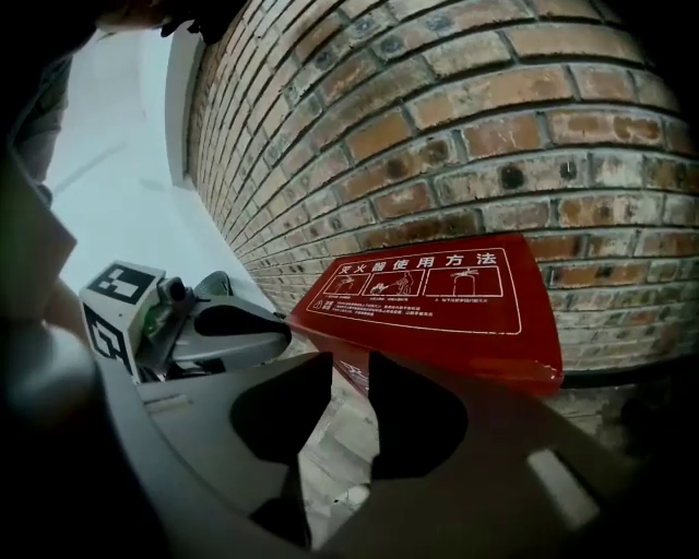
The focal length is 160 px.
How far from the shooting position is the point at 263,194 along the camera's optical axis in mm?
476

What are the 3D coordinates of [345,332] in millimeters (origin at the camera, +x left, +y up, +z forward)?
(5, -72, 191)

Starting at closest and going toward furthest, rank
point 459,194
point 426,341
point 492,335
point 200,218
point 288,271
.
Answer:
point 492,335, point 426,341, point 459,194, point 288,271, point 200,218

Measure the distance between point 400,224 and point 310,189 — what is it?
8.93 inches

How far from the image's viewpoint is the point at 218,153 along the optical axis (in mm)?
477

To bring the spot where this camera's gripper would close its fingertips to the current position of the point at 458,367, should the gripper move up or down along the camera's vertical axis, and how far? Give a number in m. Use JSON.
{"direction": "down", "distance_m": 0.026}

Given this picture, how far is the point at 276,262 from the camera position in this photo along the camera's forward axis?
73.5 centimetres

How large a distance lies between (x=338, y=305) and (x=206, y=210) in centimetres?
142.5

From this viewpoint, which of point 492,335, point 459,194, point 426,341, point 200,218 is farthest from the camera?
point 200,218

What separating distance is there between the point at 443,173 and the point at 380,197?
0.386 feet

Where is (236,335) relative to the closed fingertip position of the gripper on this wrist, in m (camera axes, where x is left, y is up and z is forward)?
(0.091, -0.001, 0.013)

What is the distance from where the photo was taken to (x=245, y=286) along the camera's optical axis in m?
1.231

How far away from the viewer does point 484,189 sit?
0.598 ft

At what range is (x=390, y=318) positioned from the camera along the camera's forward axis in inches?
6.87

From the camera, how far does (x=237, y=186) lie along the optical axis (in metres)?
0.540

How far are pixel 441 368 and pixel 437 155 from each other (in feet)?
0.883

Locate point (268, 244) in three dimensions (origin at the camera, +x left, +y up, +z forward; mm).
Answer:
(360, 127, 672)

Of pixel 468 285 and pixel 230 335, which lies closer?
pixel 230 335

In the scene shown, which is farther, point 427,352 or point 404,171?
point 404,171

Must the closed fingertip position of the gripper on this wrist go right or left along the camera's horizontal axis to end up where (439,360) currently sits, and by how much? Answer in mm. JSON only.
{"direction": "right", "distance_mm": 82}

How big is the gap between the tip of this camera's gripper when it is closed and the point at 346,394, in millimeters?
685

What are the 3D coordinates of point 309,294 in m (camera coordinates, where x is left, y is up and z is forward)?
(0.080, -0.042, 0.316)

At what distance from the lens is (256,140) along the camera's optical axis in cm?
34.7

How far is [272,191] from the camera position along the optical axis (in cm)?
44.3

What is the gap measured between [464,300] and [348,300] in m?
0.150

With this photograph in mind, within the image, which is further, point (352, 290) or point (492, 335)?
point (352, 290)

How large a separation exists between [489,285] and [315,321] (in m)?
0.227
